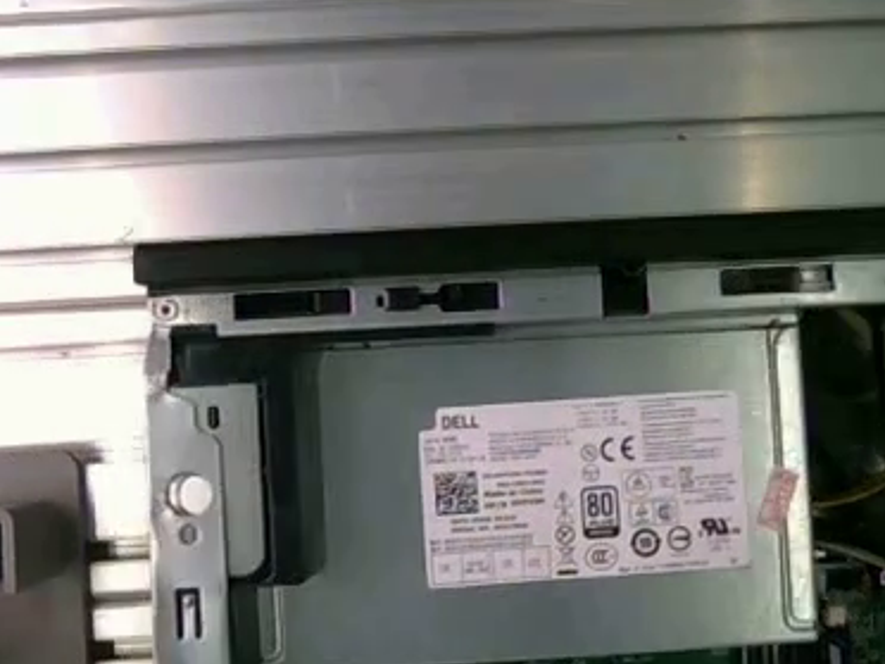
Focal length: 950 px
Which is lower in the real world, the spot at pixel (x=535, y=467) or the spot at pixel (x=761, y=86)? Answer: The one that's lower is the spot at pixel (x=761, y=86).
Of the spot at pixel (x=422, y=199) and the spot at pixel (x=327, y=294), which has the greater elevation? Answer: The one that's higher is the spot at pixel (x=327, y=294).
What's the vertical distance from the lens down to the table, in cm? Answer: The lens's height over the table is 38.0 cm.
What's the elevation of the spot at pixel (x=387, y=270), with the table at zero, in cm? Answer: The spot at pixel (x=387, y=270) is 16.6 cm above the table.
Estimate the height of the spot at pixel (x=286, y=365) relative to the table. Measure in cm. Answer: Measured up from the table, the spot at pixel (x=286, y=365) is at 16.3 cm.
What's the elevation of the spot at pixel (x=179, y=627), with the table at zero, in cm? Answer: Measured up from the table, the spot at pixel (x=179, y=627) is at 16.8 cm.
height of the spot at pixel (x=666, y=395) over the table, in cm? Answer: Measured up from the table, the spot at pixel (x=666, y=395) is at 15.6 cm.
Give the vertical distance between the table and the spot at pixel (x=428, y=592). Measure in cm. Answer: The spot at pixel (x=428, y=592) is 15.5 cm above the table.
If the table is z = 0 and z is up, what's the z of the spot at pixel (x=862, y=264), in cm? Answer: The spot at pixel (x=862, y=264) is 16.6 cm above the table.
